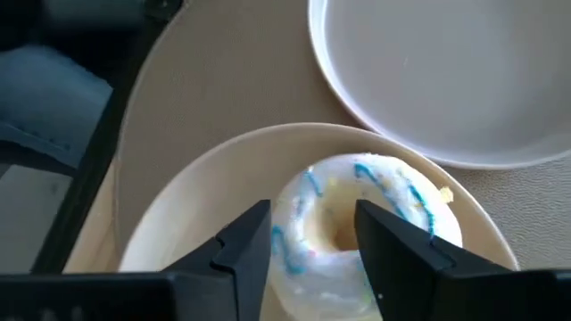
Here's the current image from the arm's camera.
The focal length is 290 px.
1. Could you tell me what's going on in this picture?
A black two-fingered gripper is positioned over a ring-shaped, donut-like item in a pale dish, with another pale dish nearby.
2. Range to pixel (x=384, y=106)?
About 16.8 cm from the camera.
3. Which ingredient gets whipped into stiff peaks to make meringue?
Egg whites
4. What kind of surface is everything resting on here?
It looks like a plain greyish-brown tabletop.
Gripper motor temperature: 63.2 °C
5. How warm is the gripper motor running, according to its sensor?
The gripper motor reads 63.2 °C.
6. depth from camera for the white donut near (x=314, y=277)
11.1 cm.
